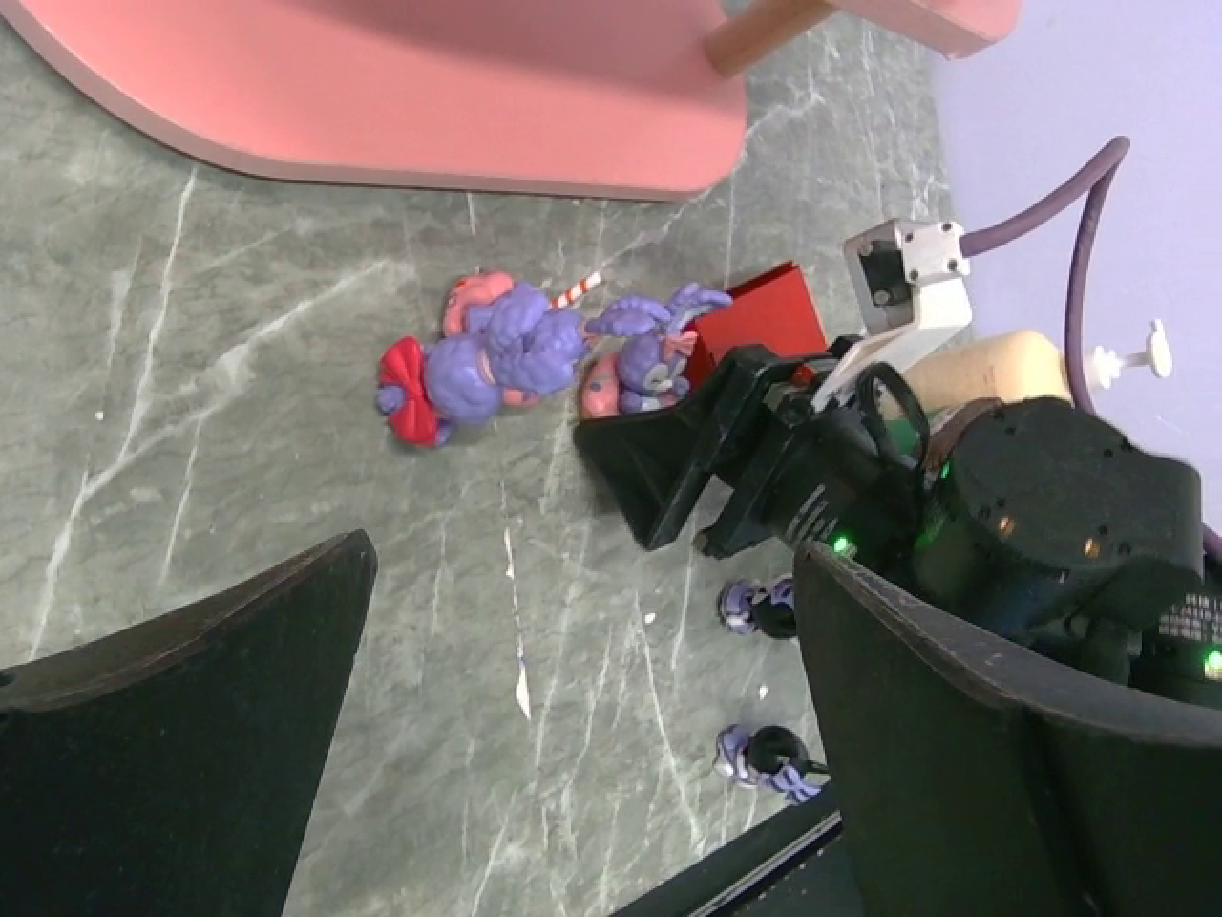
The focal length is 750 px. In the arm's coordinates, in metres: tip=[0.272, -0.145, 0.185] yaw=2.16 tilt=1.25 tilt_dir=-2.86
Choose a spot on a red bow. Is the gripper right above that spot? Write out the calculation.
Red bow: at (413, 421)
Where the gripper would land: (273, 593)
Gap right in the image ≈ 0.039 m
Gap up in the image ≈ 0.070 m
Image right, in the arm's axes = (cos(yaw), sin(yaw)) = (cos(2.16), sin(2.16)) = (-0.556, 0.831)
Image up, in the arm's axes = (-sin(yaw), cos(yaw)) = (-0.831, -0.556)
Move = gap right × image right + gap up × image up = 0.039 × (-0.556, 0.831) + 0.070 × (-0.831, -0.556) = (-0.080, -0.007) m
Goal = tip + move = (0.272, -0.145) + (-0.080, -0.007) = (0.192, -0.152) m
Length of the move = √((-0.080)² + (-0.007)²) = 0.080 m
Lined up (within 0.02 m)? 0.080 ≥ 0.02, so no
